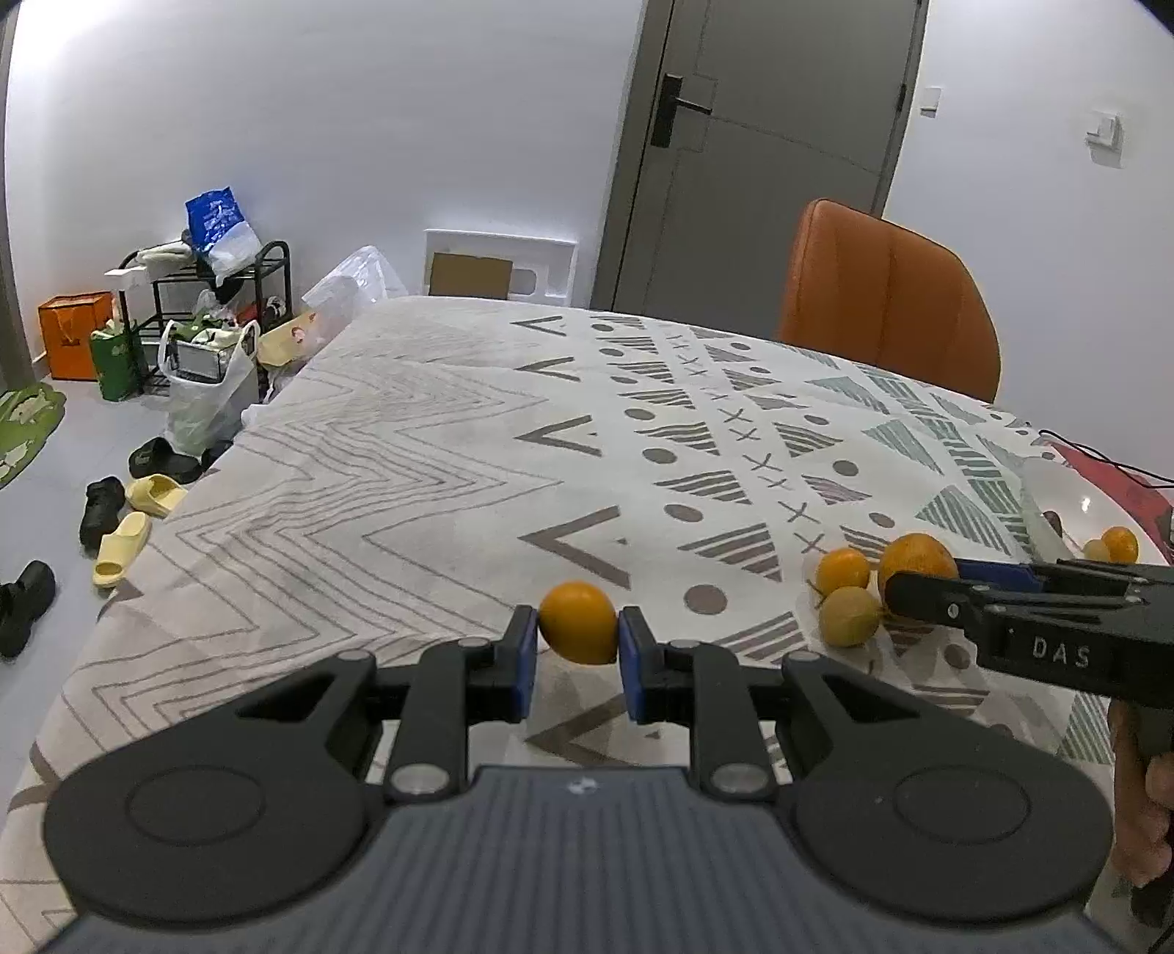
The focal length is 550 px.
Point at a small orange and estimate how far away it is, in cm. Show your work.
Position in the image: (577, 614)
Edge pixels: (578, 581), (578, 663)
Apparent size = 663 − 581 = 82 px
Actual size ≈ 2.3 cm
Depth = focal length × actual size / apparent size = 550 × 2.3 / 82 = 15.4 cm
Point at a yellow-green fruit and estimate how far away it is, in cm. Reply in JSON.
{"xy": [850, 614], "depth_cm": 19.8}
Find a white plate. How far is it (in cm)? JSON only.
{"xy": [1045, 494], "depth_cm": 31.8}
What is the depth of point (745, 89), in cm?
124.6
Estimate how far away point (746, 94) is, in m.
1.255
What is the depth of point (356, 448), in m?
0.257
